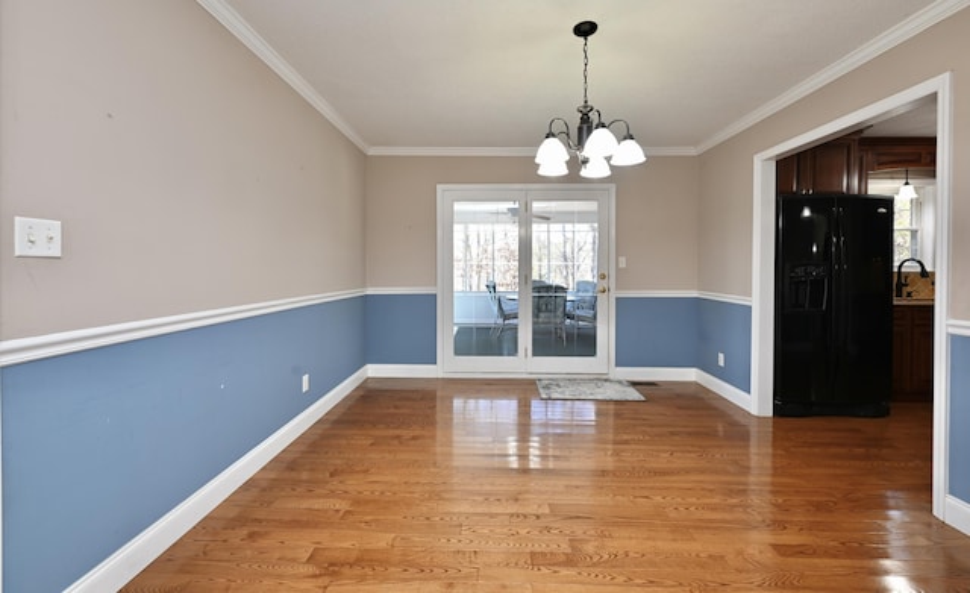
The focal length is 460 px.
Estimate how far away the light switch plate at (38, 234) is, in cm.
130.4
